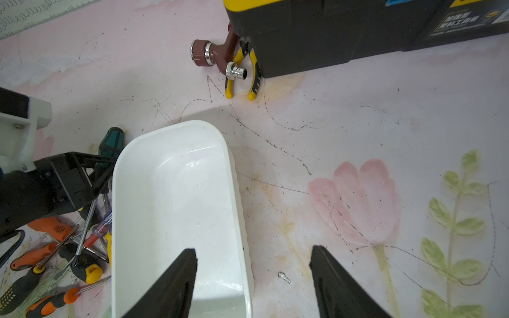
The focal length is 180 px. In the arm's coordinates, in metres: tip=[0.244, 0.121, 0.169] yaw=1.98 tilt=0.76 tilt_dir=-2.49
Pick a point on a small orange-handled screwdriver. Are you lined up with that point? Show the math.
Small orange-handled screwdriver: at (50, 303)
Where the gripper would land if it went straight down: (278, 227)
Error right in the image ~ -0.356 m
Error up in the image ~ -0.113 m
Image right, in the arm's axes = (cos(yaw), sin(yaw)) = (cos(1.98), sin(1.98)) = (-0.398, 0.917)
Image up, in the arm's axes = (-sin(yaw), cos(yaw)) = (-0.917, -0.398)
Move = error right * image right + error up * image up = -0.356 * (-0.398, 0.917) + (-0.113) * (-0.917, -0.398) = (0.245, -0.281) m
Target = tip + move = (0.244, 0.121) + (0.245, -0.281) = (0.489, -0.160) m
Length of the move = sqrt(0.245**2 + (-0.281)**2) = 0.373 m
Lined up (within 0.02 m)? 0.373 >= 0.02, so no
